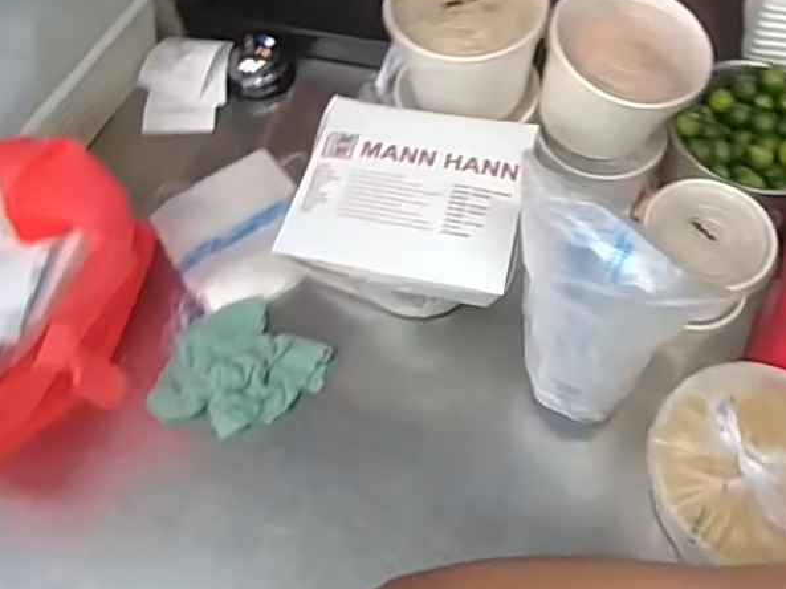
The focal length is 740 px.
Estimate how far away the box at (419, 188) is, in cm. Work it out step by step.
Opposite edges: (299, 183), (519, 222)
True size ≈ 17.8 cm
Size in the image = √((519 − 299)² + (222 − 183)²) = 223 px
Depth = focal length × true size / size in the image = 740 × 17.8 / 223 = 59.1 cm
